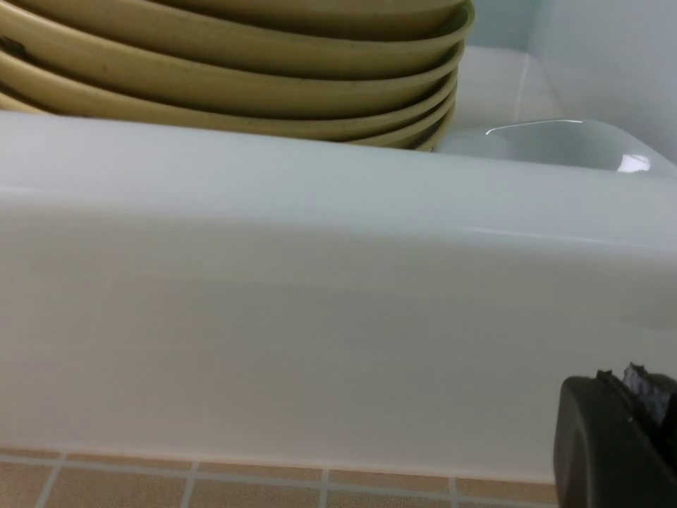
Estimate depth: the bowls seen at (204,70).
The bowls seen at (204,70) lies at roughly 0.218 m from the camera.
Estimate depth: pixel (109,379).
Pixel (109,379) lies at roughly 0.214 m from the camera.
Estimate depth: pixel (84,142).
Pixel (84,142) lies at roughly 0.169 m from the camera.
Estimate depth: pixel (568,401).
Pixel (568,401) lies at roughly 0.109 m from the camera.
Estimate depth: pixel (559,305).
Pixel (559,305) lies at roughly 0.173 m from the camera.
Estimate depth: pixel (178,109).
Pixel (178,109) lies at roughly 0.227 m from the camera.
